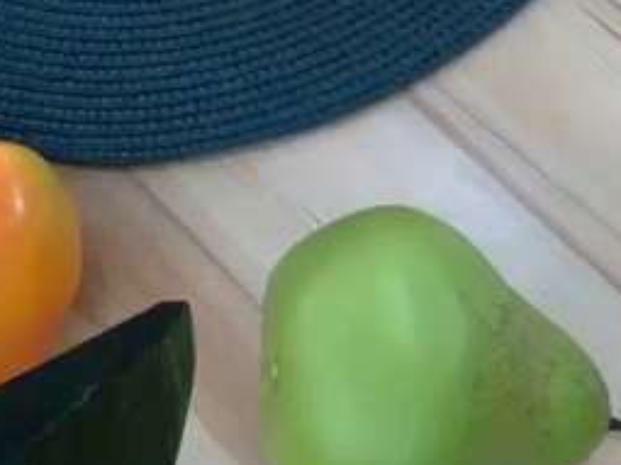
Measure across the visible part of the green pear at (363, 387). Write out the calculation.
Real span ~ 6.7 cm
Edges: (261, 438), (532, 305)
Span in pixels = sqrt((532 - 261)**2 + (438 - 305)**2) = 302 px
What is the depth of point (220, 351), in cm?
22.7
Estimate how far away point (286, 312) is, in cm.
17.1
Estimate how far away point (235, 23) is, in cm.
25.9
